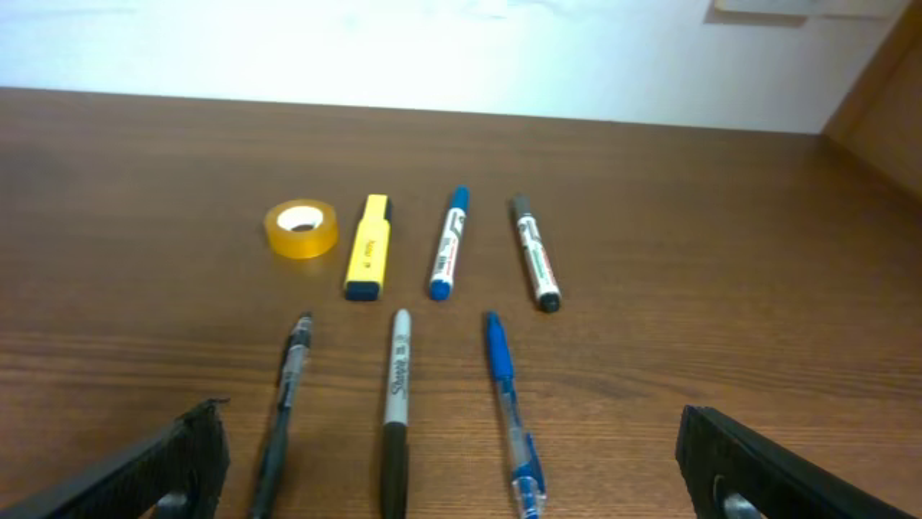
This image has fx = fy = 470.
Would the yellow tape roll at (303,228) be too wide for fingers opened to 3.4 cm? (yes/no)
yes

From the camera's view, compared with the yellow tape roll at (303,228), is the blue-capped marker at (450,244) right or left?
right

Along the camera's axes, how far is it from the yellow highlighter at (372,235) to the yellow tape roll at (303,228) in each of left/right, up/down and forward/back? Use cm.
left by 5.8 cm, up by 0.6 cm, forward by 1.2 cm

